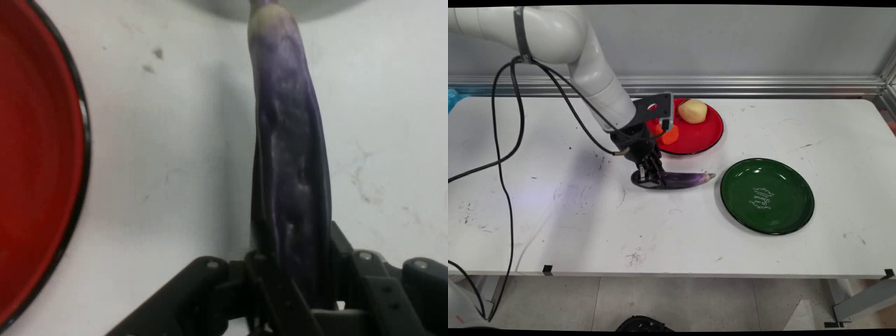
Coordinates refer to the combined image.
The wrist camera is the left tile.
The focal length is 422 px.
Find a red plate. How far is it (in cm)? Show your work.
Pixel: (35, 161)
Opposite edges: (45, 15), (45, 283)
Apparent size = 283 − 15 = 268 px
Real size ≈ 14.8 cm
Depth = focal length × real size / apparent size = 422 × 14.8 / 268 = 23.3 cm
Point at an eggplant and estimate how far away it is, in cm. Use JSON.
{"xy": [291, 176], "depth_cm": 16.1}
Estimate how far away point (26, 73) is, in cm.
25.5
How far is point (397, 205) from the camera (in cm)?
25.6
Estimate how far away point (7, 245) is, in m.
0.247
